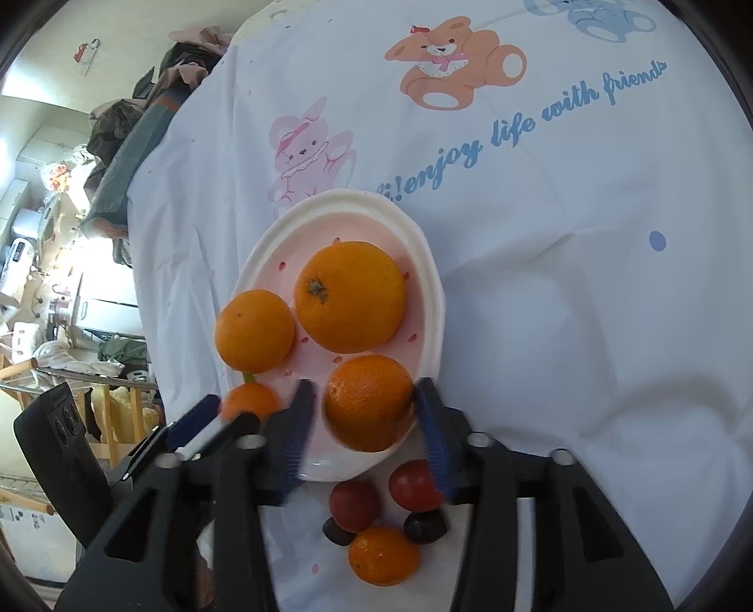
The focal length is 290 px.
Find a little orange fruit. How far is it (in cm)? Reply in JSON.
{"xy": [348, 294], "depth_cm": 14.1}
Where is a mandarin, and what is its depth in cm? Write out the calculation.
Location: (370, 391)
Endpoints: (324, 403), (410, 403)
Size in pixels = 410 - 324 = 86 px
True size ≈ 3.4 cm
Distance = focal length · true size / size in pixels = 290 · 3.4 / 86 = 11.5 cm
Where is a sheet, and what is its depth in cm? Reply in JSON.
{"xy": [568, 151], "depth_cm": 11.0}
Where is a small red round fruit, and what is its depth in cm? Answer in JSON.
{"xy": [412, 483], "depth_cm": 12.7}
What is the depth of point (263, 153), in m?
0.291
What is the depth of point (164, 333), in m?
0.354
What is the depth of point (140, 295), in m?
0.383
